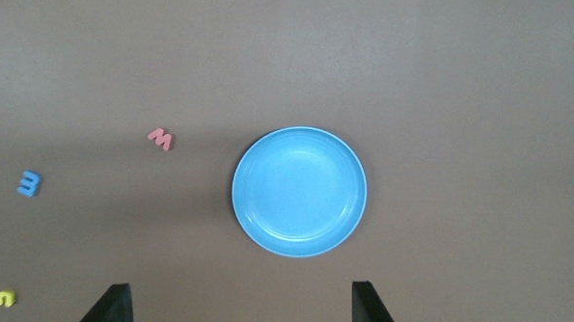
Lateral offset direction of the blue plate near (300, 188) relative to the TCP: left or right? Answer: right
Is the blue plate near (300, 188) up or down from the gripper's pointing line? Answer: down
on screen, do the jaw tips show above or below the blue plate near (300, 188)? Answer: below
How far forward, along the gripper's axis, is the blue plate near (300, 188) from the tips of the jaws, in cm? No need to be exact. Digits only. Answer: 40
